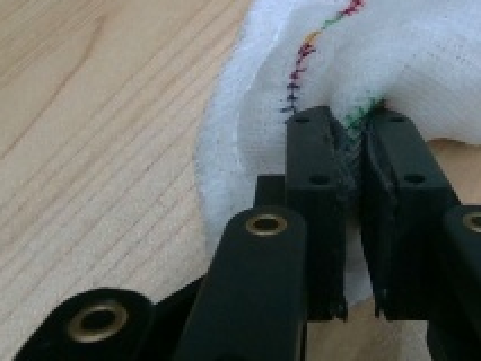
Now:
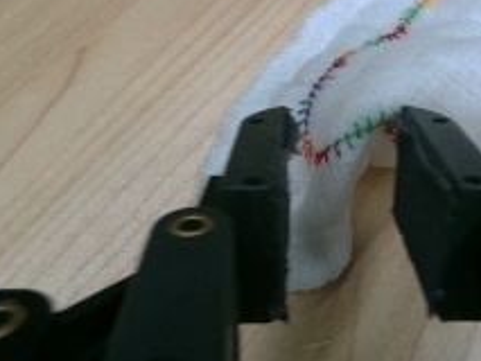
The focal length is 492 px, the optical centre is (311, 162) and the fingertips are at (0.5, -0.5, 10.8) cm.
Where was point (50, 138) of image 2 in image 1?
[68, 114]
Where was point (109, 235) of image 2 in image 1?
[131, 221]
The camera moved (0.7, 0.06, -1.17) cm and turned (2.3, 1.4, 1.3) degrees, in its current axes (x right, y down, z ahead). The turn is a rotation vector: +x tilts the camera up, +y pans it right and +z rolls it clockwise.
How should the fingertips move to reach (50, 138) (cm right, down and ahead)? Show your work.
Same point in image 1: (68, 114)
Lens distortion: small
Corrected for the turn = (68, 114) rotated by (-2.3, -1.4, -1.3) degrees = (53, 139)
Parallax in x = 53 - 50 = 3 px, too small to triangulate
Depth ≈ 13.4 cm
Right of the camera = (x - centre x) × depth / focal length = (50 - 311) × 13.4 / 492 = -7.1 cm
Down from the camera = (y - centre y) × depth / focal length = (138 - 162) × 13.4 / 492 = -0.7 cm
From the fingertips = (right, down, depth) - fingertips = (-7.1, -0.7, 13.4) - (0.5, -0.5, 10.8) = (-7.6, -0.2, 2.6) cm
If I closed now, would that point be between the fingertips? no
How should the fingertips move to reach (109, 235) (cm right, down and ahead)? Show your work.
Same point in image 1: (131, 221)
Lens distortion: small
Corrected for the turn = (131, 221) rotated by (-2.3, -1.4, -1.3) degrees = (118, 246)
Parallax in y = 246 - 235 = 11 px
Pixels from centre = 246 - 162 = 84 px
Depth = (focal length × move down - pixels from centre × move ahead) / parallax = (492 × 0.06 - 84 × (-1.17)) / 11 = (29.52 - (-98.28)) / 11 = 127.8 / 11 = 11.6 cm
Right of the camera = (x - centre x) × depth / focal length = (109 - 311) × 11.6 / 492 = -4.8 cm
Down from the camera = (y - centre y) × depth / focal length = (235 - 162) × 11.6 / 492 = 1.7 cm
From the fingertips = (right, down, depth) - fingertips = (-4.8, 1.7, 11.6) - (0.5, -0.5, 10.8) = (-5.3, 2.2, 0.8) cm
If I closed now, would that point be between the fingertips? no
